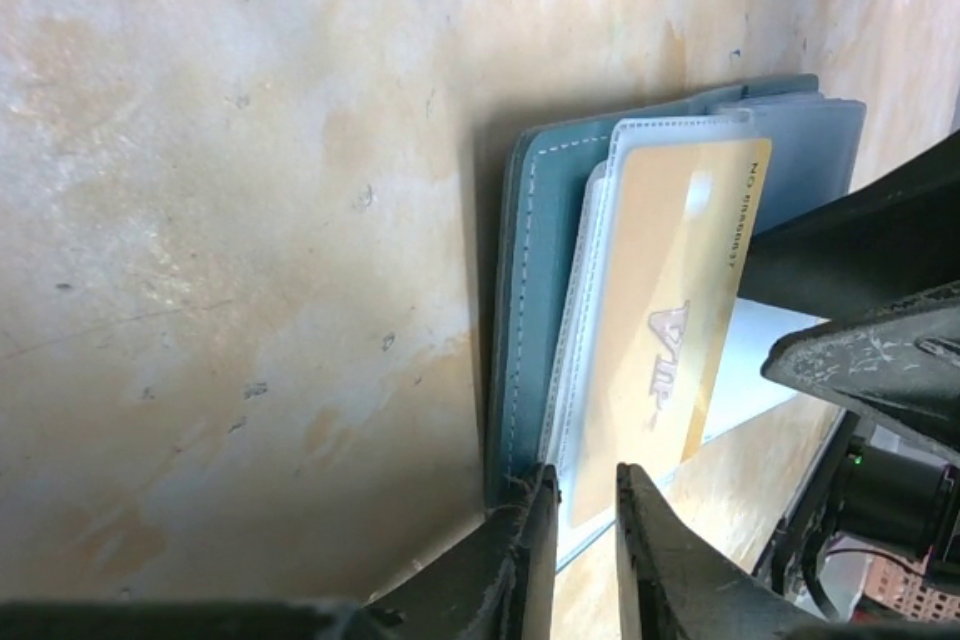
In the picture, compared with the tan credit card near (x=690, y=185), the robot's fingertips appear lower.
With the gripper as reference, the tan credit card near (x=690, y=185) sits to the right.
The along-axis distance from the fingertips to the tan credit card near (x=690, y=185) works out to 0.04 m.
